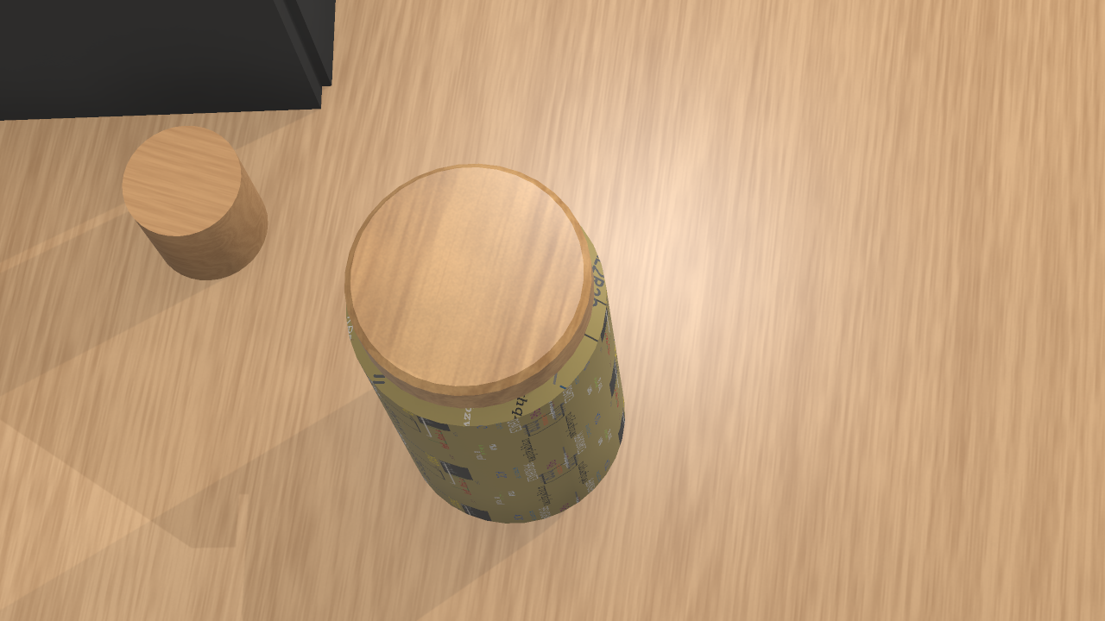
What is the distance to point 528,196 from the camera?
1.707 ft

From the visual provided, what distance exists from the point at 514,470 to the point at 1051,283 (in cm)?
20.0

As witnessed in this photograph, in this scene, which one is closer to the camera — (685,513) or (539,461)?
(539,461)

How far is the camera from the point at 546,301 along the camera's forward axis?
509 mm

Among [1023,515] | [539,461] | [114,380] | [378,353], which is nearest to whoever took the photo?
[378,353]

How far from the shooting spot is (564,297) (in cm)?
50.9

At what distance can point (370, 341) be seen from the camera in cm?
50.9

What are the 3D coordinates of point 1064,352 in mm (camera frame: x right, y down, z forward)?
(168, 14, 632)

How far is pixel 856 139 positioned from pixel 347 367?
19.1 cm

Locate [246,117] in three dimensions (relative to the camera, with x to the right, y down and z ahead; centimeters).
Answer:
(-10.9, -6.9, 68.7)

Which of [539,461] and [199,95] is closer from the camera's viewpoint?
[539,461]

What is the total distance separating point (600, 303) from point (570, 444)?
0.056 metres

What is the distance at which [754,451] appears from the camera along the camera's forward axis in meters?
0.629

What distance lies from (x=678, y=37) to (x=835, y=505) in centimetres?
17.8

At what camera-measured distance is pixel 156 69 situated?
65.7 cm

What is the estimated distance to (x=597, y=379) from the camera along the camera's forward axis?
54.6cm

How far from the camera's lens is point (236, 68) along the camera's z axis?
0.657 m
